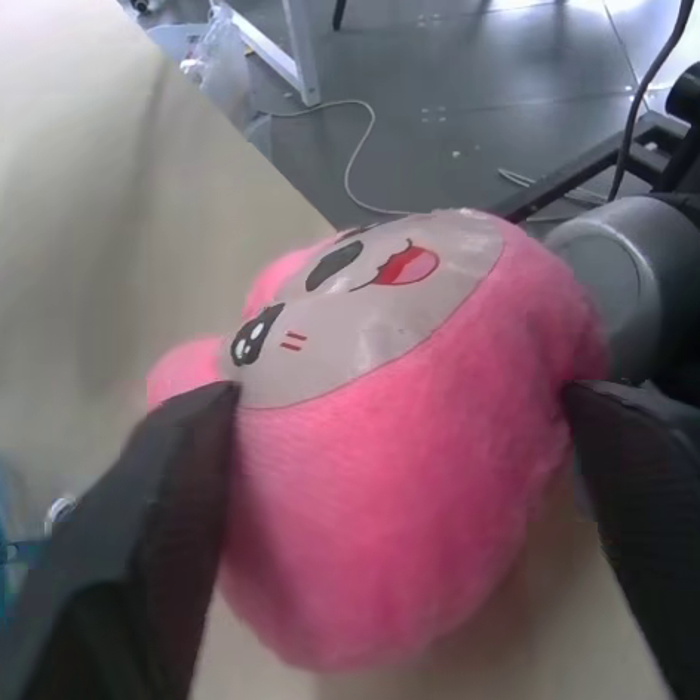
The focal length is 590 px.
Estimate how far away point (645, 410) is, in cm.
7.7
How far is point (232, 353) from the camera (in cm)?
10.8
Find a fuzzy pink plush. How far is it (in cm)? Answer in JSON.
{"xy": [393, 473], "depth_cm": 8.2}
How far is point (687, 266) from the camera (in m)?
0.258
